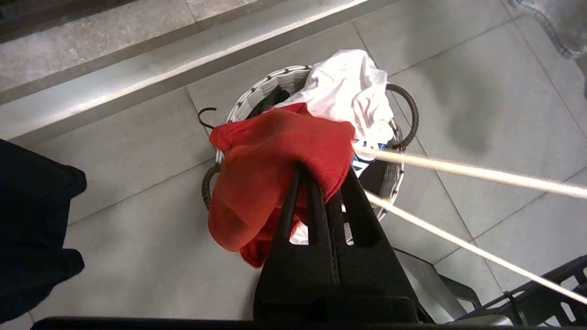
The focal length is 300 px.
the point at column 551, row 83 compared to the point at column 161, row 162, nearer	The point at column 161, row 162
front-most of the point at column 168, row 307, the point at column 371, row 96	The point at column 371, row 96
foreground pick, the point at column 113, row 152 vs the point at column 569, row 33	The point at column 569, row 33
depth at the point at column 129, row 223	85.1 centimetres
